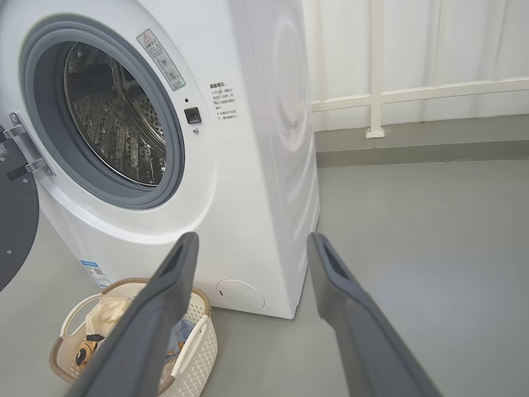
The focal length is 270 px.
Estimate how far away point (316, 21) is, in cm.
91.2
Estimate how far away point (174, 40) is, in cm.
31.4
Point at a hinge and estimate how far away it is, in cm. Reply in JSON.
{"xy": [17, 133], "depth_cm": 50.5}
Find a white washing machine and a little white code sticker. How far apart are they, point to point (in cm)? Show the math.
White washing machine: at (148, 86), depth ≈ 37.3 cm
Little white code sticker: at (148, 41), depth ≈ 34.2 cm
Offset in the image plane ≈ 4.6 cm
Depth offset = 37.3 − 34.2 = 3.1 cm
Distance = √(offset in the image plane² + depth offset²) = √(4.6² + 3.1²) = 5.5 cm
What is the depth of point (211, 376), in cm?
50.8
